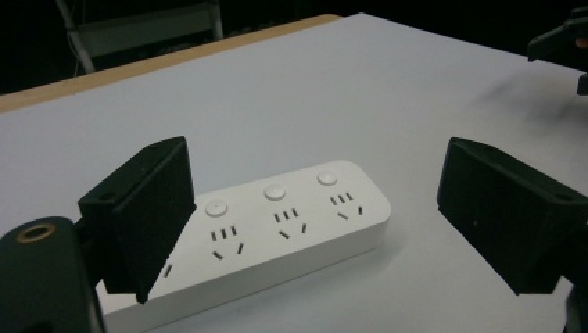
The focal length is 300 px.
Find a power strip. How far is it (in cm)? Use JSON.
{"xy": [272, 228], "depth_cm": 19.4}
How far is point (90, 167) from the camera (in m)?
0.278
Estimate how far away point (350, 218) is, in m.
0.203
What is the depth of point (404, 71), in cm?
46.3
